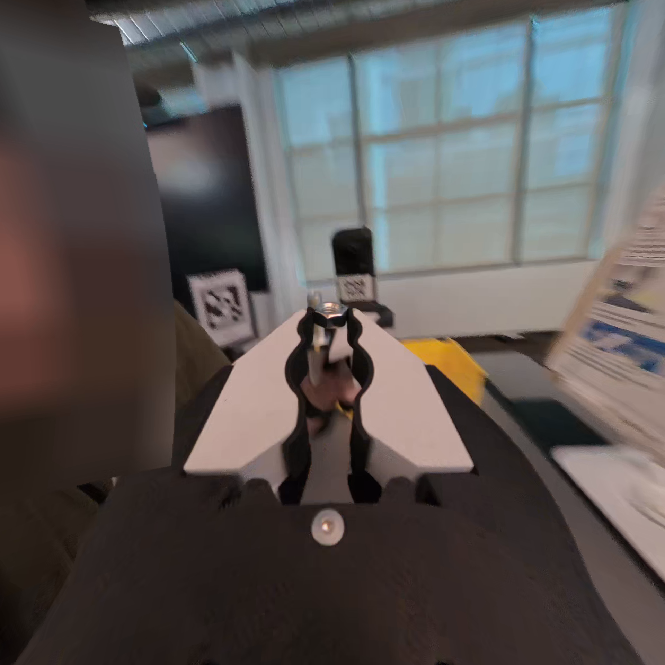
### does the point at (326,268) sit closer to the lens than the silver hexagonal steel nut at (329,313) does
Answer yes or no.
No

### I'm wondering how far the silver hexagonal steel nut at (329,313) is from the point at (527,132). Report lengths in m. Just the number.
3.53

### What distance separates the point at (628,477) from the camera? Report lengths in m. Just the number.
0.40

### Camera-to-point at (596,230) range? Report lengths in m. Just the number.
2.71

### Is distance camera to the point at (274,111) smaller than 5.1 metres? Answer yes or no.
Yes

### Is distance camera to the point at (376,114) smaller than 2 metres? Answer yes or no.
No

### How far is the point at (367,91) from where the picture was taken? Report lengths in m. Just the number.
2.60

